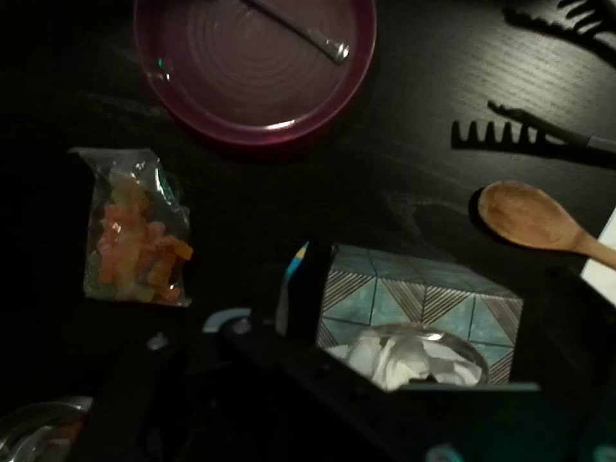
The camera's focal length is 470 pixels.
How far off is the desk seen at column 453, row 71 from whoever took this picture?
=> ~37.6 centimetres.
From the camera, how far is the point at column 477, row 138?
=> ~37.8 centimetres.
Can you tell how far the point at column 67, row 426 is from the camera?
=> ~38.9 centimetres.
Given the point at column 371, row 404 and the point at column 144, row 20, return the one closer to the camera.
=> The point at column 371, row 404.
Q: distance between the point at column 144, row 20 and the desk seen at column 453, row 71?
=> ~24.6 centimetres.
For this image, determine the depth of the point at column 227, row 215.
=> ~39.1 centimetres.
